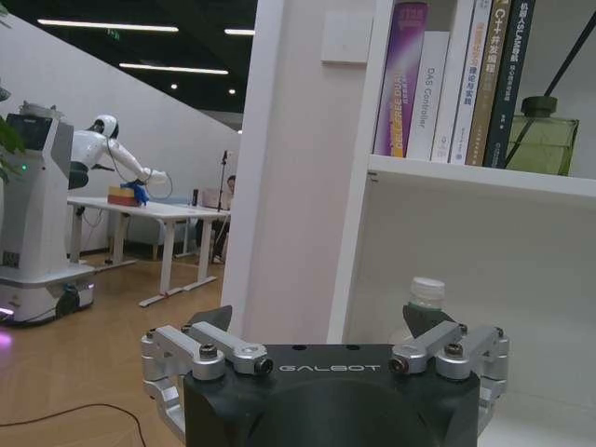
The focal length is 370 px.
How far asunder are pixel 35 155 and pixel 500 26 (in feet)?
8.088

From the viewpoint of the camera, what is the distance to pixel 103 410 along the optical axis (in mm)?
1564

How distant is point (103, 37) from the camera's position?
21.256ft

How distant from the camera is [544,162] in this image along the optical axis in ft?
1.606

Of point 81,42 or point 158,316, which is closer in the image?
point 158,316

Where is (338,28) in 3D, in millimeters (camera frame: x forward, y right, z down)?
(662, 73, -363)

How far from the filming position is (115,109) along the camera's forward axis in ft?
13.641

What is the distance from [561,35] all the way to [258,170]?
55.2 cm

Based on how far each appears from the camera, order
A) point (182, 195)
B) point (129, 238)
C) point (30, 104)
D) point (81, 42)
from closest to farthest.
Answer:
1. point (30, 104)
2. point (129, 238)
3. point (182, 195)
4. point (81, 42)

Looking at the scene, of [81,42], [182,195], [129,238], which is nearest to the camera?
[129,238]

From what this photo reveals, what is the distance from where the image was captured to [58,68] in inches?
137.70

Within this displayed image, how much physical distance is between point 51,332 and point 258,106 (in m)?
2.230

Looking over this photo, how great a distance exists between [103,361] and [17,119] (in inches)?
59.09

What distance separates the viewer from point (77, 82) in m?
3.695

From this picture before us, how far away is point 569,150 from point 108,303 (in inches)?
118.38

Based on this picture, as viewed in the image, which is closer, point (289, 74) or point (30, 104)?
point (289, 74)

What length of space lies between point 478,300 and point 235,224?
18.48 inches

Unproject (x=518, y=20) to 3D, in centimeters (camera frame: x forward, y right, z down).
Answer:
(43.2, 26.2, -24.7)

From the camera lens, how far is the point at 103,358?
1.974 metres

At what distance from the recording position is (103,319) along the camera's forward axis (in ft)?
8.098

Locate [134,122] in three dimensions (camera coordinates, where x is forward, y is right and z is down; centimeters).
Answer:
(444.8, -200.6, -128.8)

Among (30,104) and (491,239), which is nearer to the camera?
(491,239)

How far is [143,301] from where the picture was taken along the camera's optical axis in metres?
2.915
